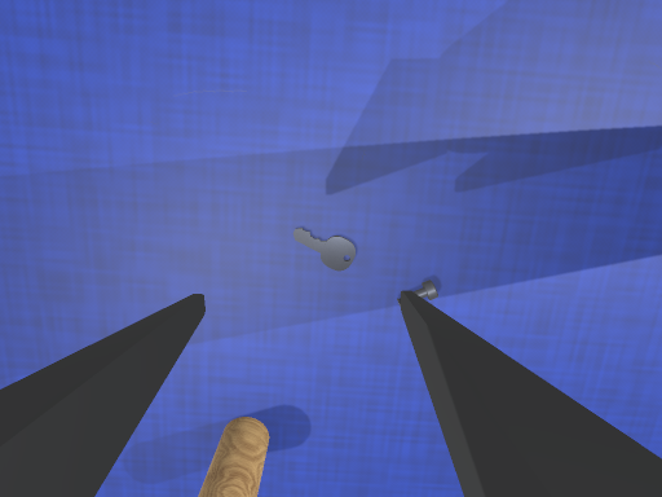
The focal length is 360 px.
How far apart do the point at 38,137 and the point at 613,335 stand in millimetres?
362

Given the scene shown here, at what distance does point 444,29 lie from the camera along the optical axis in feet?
0.63

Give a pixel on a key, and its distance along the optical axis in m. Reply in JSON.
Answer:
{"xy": [329, 249], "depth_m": 0.214}

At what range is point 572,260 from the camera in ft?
0.72

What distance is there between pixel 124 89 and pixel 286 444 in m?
0.24

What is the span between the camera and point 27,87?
0.20 m

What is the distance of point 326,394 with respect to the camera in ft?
0.78

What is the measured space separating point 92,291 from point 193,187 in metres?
0.09

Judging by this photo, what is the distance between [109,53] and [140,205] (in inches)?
3.15

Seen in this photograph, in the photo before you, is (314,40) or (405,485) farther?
(405,485)

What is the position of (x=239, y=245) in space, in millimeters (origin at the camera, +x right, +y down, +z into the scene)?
(-54, -2, 216)

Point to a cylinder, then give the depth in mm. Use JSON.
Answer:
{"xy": [238, 460], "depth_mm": 206}

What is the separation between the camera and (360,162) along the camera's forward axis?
206mm

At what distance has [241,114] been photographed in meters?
0.20

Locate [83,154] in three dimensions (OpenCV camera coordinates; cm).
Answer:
(-13.8, -5.2, 20.3)

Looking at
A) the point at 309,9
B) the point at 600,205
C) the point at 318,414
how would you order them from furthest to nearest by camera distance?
the point at 318,414
the point at 600,205
the point at 309,9

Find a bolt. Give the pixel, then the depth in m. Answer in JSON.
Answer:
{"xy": [426, 291], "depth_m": 0.215}

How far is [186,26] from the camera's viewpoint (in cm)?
19.0

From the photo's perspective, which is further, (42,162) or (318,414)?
(318,414)

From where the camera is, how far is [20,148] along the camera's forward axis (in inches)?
7.97
